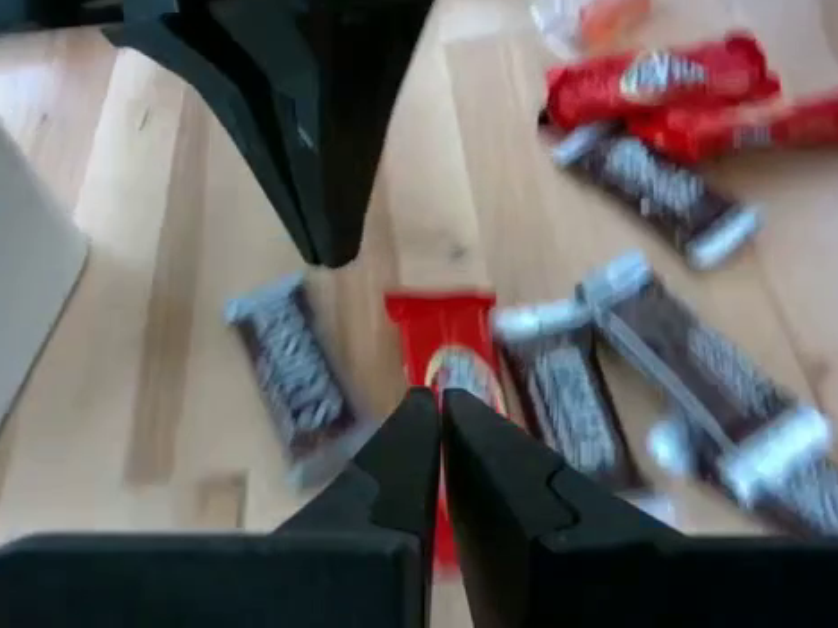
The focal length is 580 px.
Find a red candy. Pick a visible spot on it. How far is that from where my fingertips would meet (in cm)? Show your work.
Where the fingertips would meet: pixel (440, 412), depth: about 11.0 cm
Red candy: pixel (713, 74), depth: about 21.9 cm
Forward = object depth - fingertip depth = 21.9 - 11.0 = 10.9 cm
Right of the fingertips: about 11.4 cm
Down from the fingertips: about -10.9 cm
Straight-line distance = sqrt(forward^2 + right^2 + down^2) = sqrt(10.9^2 + 11.4^2 + (-10.9)^2) = 19.2 cm
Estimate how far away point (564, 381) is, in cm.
17.8
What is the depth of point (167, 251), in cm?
23.8
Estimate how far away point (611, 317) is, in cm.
18.4
